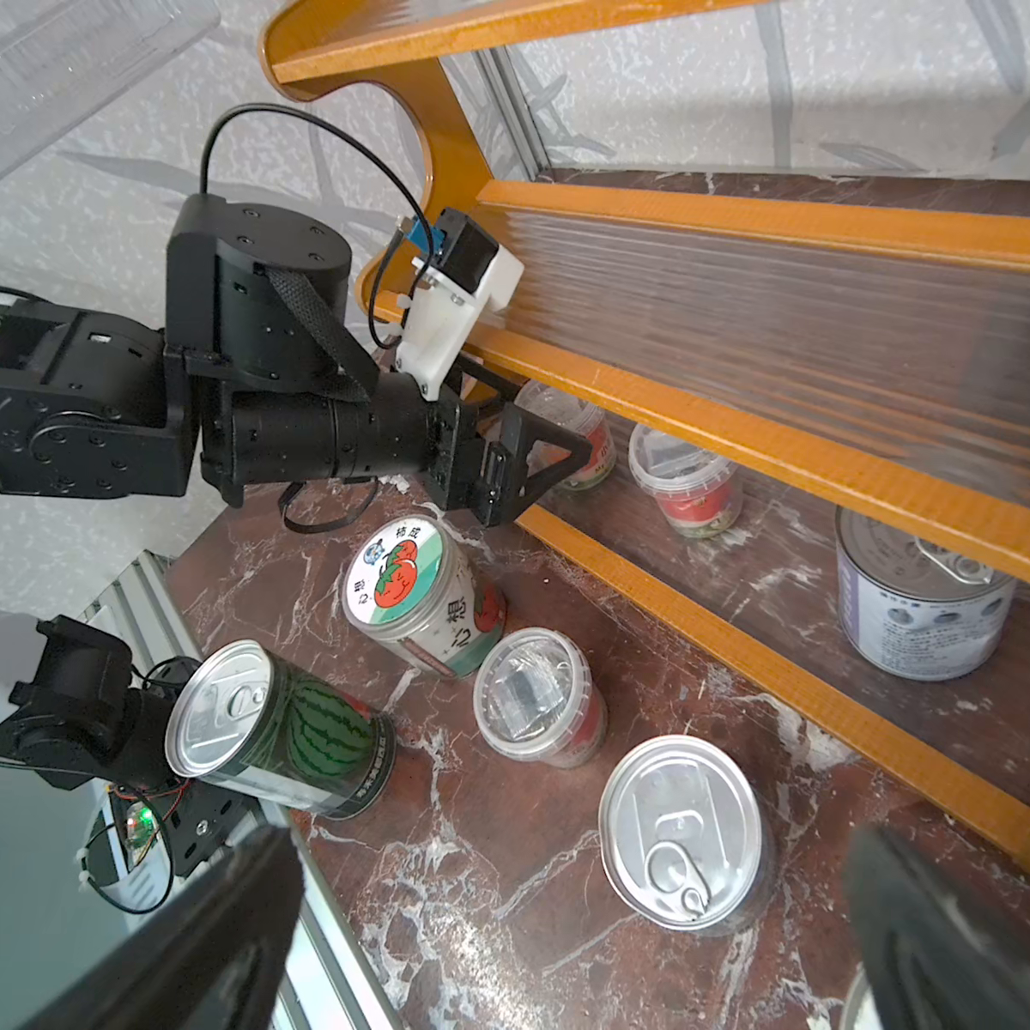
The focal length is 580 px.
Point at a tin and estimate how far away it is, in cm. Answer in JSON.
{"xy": [923, 602], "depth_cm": 23.8}
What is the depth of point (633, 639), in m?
0.389
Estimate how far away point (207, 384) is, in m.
0.277
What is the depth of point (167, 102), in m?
0.579
